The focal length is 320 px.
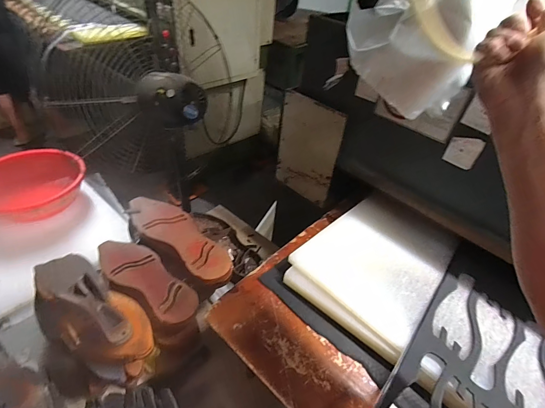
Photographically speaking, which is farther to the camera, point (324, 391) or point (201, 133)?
point (201, 133)

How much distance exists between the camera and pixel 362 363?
512 mm

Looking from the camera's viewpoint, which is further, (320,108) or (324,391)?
(320,108)

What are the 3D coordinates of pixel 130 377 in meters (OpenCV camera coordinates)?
(-0.260, 0.321, 0.591)

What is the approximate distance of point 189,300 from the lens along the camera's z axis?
2.058ft

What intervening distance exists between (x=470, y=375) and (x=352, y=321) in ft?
0.592

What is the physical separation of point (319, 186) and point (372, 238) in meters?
0.226

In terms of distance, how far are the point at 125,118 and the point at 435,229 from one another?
3.012 feet

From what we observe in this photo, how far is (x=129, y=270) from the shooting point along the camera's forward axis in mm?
687

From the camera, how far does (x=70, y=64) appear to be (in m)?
1.617

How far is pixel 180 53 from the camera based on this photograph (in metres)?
1.454

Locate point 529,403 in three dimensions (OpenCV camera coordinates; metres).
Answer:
(0.359, 0.279, 0.438)

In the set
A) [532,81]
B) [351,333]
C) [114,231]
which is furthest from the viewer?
[114,231]

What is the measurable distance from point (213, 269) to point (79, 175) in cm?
103.4

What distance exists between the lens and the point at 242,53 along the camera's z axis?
1672 millimetres

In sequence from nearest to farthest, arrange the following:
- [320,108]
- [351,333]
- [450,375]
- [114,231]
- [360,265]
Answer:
[450,375] → [351,333] → [360,265] → [320,108] → [114,231]

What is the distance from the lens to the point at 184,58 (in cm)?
146.2

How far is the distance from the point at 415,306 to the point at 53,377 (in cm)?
72.4

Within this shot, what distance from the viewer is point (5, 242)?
3.737ft

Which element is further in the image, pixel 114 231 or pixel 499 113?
pixel 114 231

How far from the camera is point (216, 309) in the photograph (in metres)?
0.558

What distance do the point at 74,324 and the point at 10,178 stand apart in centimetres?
107.1

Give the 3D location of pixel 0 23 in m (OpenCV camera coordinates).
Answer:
(-1.698, -1.128, 2.011)
